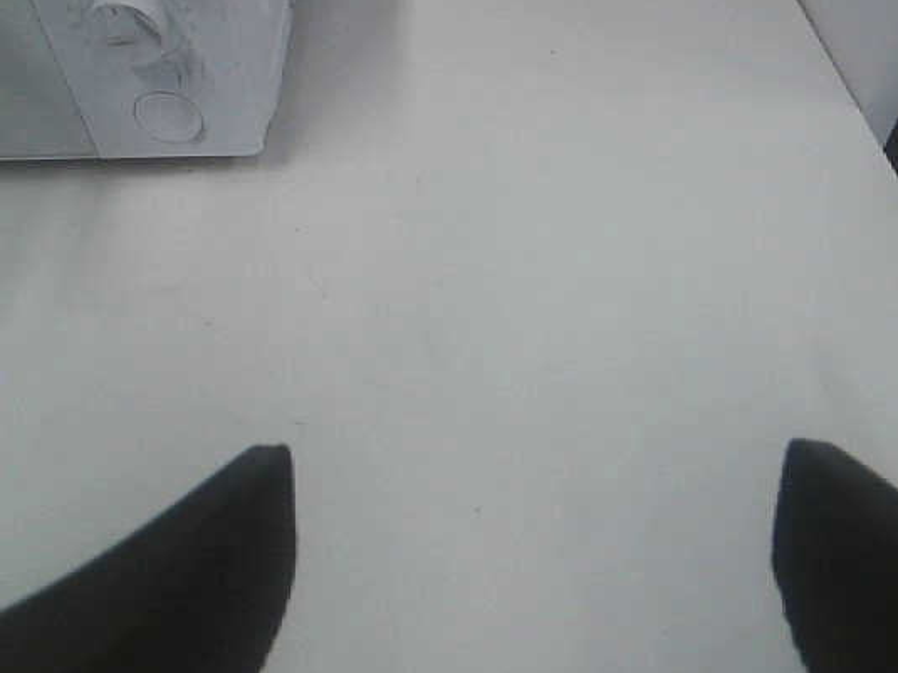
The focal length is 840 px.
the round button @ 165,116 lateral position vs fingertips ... Left: 20.0 centimeters.
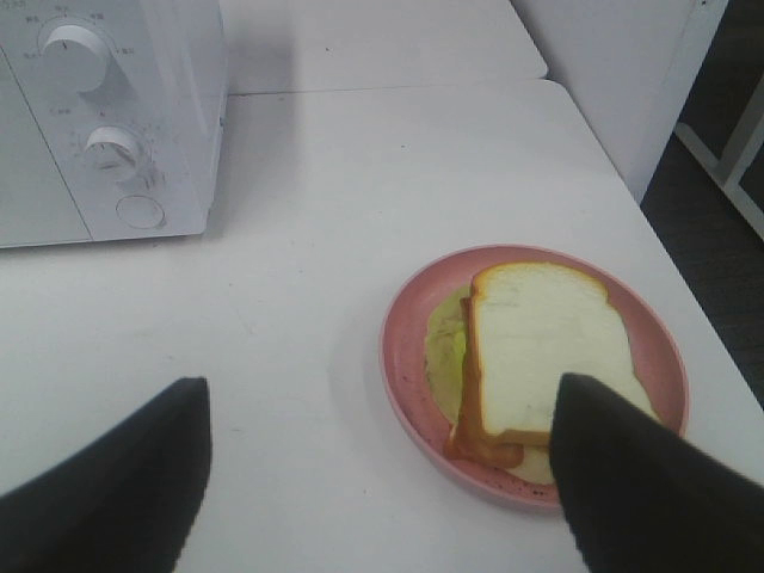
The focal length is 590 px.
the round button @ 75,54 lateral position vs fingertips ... Left: 18.2 centimeters.
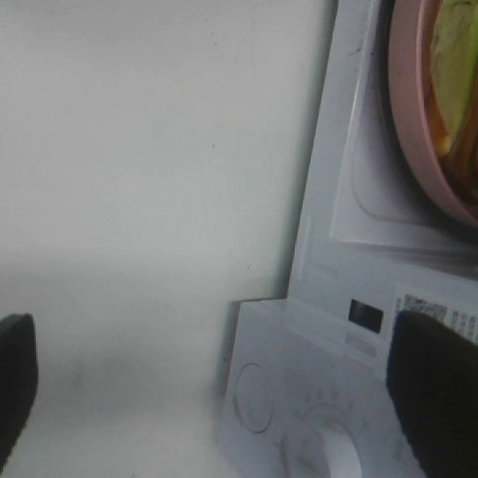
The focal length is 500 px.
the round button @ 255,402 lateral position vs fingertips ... Right: 2.6 centimeters.
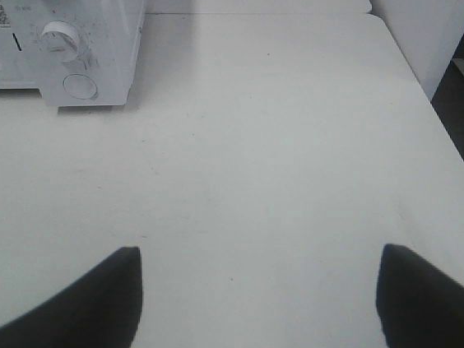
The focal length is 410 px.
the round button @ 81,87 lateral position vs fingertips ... Left: 19.8 centimeters.
